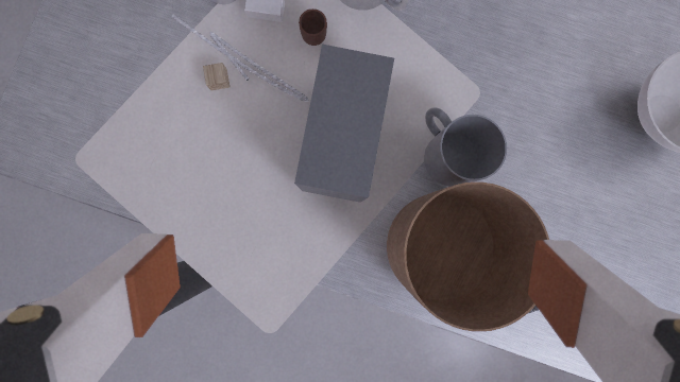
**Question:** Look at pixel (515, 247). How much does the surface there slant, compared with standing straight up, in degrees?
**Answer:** Roughly 1 deg

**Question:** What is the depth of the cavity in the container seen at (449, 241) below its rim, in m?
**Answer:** Roughly 0.132 m

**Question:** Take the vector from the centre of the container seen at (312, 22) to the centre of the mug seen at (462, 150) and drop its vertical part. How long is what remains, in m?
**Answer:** Roughly 0.234 m

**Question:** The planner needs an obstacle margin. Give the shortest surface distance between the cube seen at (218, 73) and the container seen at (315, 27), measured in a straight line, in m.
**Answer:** Roughly 0.101 m

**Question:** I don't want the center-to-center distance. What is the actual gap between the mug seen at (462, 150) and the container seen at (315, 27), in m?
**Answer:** Roughly 0.156 m

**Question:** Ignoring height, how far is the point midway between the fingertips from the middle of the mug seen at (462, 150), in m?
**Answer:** Roughly 0.168 m

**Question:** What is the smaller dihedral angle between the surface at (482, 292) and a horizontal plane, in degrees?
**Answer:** Roughly 89 deg

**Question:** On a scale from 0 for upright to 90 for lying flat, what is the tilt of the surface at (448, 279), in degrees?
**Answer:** Roughly 90 deg

